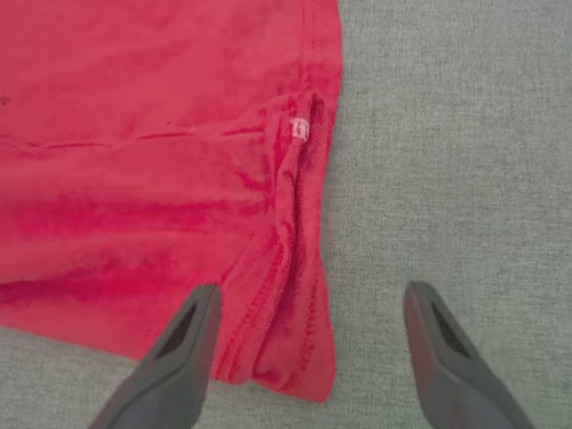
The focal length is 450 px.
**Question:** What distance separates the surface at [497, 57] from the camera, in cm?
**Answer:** 19.5

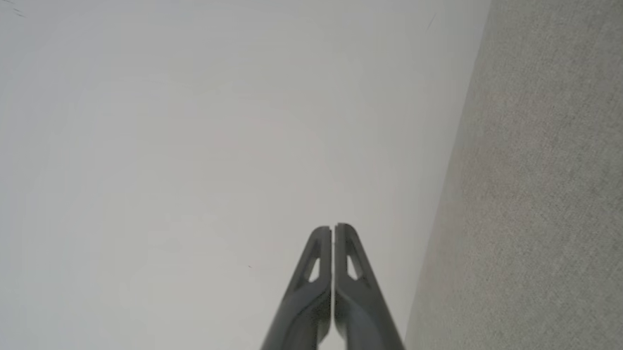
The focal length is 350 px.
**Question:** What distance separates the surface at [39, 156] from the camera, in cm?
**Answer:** 55.8

